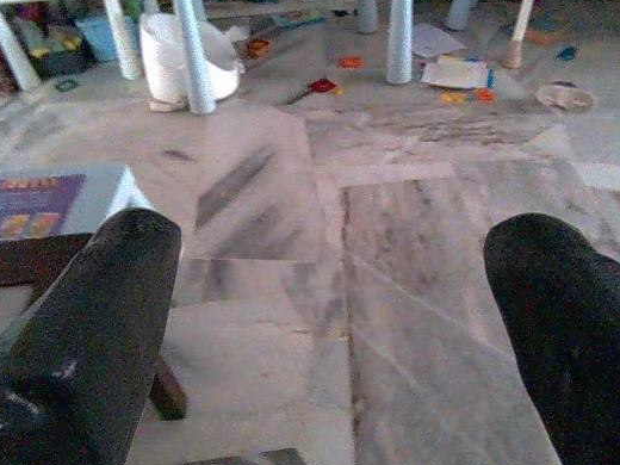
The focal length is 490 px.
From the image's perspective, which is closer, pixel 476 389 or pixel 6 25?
pixel 476 389

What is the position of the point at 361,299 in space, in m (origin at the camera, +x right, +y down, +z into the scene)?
(0.107, 0.139, 1.008)

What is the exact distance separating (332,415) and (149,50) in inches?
48.92

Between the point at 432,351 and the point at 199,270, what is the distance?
51.8cm

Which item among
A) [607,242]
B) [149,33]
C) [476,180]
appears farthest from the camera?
[149,33]

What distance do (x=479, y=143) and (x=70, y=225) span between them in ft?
3.495

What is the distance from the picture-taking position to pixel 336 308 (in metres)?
0.997

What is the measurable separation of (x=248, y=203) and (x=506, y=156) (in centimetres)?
70.3

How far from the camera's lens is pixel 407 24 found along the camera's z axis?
1470 millimetres

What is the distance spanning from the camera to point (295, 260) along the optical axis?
1088mm

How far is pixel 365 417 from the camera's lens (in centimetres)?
84.3

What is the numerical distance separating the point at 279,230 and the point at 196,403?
17.28 inches

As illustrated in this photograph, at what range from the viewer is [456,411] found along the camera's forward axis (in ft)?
2.762

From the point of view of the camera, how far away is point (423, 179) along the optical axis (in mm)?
1263

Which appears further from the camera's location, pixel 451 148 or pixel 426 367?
pixel 451 148

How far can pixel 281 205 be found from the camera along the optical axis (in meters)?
1.217

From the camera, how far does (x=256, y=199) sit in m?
1.236

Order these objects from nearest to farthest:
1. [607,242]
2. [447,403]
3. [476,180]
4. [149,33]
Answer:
[447,403]
[607,242]
[476,180]
[149,33]

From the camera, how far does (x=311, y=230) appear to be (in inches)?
45.32

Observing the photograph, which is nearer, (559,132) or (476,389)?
(476,389)

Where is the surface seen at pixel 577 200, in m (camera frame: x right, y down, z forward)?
(0.650, -0.077, 1.183)

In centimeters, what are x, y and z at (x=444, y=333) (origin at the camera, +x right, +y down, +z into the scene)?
(25.8, 19.4, 94.7)

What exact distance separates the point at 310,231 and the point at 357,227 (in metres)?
0.110
